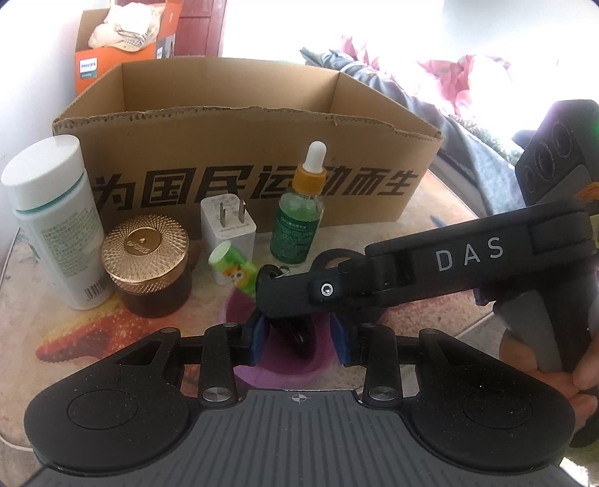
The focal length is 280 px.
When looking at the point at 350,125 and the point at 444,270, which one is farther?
the point at 350,125

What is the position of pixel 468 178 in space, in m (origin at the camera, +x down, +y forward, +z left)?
(-0.126, 0.435, -0.301)

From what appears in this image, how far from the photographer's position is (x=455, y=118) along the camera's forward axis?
20.82 inches

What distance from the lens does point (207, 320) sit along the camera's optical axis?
6.84 inches

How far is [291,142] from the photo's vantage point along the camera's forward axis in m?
0.181

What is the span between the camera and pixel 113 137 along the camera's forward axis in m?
0.132

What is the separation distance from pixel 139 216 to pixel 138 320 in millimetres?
70

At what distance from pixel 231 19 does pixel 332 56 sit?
1.108m

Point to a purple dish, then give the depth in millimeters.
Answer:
[277,369], 151 millimeters

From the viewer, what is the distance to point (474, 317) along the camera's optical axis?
225mm

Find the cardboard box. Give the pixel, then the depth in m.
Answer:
(240, 150), 0.174 m

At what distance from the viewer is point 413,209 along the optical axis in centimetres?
32.7

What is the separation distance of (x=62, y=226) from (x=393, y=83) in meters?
0.814

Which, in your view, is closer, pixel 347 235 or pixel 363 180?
pixel 363 180

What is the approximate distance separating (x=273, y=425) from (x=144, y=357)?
0.054 m

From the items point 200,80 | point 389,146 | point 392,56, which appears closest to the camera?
point 389,146

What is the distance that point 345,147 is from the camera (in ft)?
0.649

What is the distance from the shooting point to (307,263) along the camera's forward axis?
9.04 inches

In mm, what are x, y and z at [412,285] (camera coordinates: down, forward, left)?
(12, 84, -35)
